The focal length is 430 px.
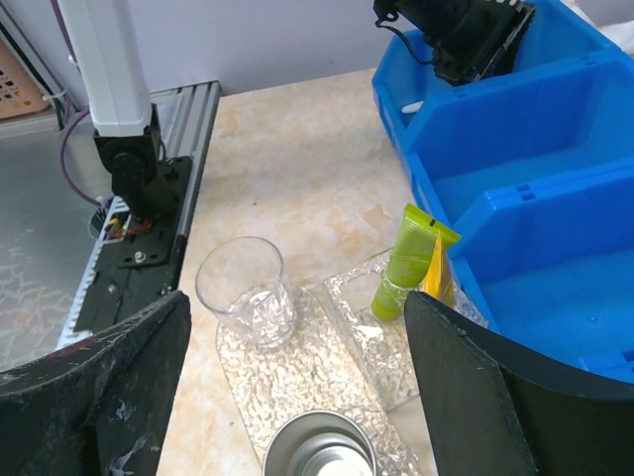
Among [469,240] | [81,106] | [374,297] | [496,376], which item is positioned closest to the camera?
[496,376]

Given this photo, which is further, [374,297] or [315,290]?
[315,290]

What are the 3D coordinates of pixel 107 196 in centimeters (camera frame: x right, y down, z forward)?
(-31.4, -6.2, 63.6)

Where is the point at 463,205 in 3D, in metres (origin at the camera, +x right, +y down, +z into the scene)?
(0.170, -0.037, 0.499)

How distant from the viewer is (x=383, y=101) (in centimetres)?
55.9

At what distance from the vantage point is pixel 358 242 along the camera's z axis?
499 mm

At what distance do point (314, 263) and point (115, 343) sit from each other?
401 millimetres

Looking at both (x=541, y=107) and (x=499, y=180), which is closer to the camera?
(x=541, y=107)

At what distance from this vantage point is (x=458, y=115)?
45.6cm

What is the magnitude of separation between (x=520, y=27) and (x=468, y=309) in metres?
0.315

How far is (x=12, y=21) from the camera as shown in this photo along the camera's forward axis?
2.265 ft

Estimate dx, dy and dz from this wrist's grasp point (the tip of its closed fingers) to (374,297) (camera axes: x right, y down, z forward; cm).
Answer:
(6.2, 3.6, 26.5)

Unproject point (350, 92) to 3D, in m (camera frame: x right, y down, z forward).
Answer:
(0.053, -0.231, 0.685)

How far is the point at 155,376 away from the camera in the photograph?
0.112 m

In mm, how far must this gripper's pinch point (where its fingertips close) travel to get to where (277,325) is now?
265

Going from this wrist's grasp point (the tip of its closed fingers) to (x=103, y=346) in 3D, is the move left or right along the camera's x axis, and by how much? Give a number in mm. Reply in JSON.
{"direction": "left", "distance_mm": 41}

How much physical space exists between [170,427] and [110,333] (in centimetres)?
35.5

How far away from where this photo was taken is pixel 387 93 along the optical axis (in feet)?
1.856

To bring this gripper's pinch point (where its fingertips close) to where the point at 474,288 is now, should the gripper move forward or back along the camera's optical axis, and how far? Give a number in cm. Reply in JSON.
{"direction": "forward", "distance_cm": 21.8}

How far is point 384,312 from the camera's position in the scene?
1.350 feet

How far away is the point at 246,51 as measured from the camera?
747 mm

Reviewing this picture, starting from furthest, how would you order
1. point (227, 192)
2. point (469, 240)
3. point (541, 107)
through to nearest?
point (227, 192) → point (541, 107) → point (469, 240)

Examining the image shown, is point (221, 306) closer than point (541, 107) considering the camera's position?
Yes

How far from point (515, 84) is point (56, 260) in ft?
1.969

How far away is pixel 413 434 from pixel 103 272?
413mm

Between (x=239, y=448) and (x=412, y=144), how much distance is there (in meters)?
0.359

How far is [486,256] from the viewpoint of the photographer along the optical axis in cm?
40.0
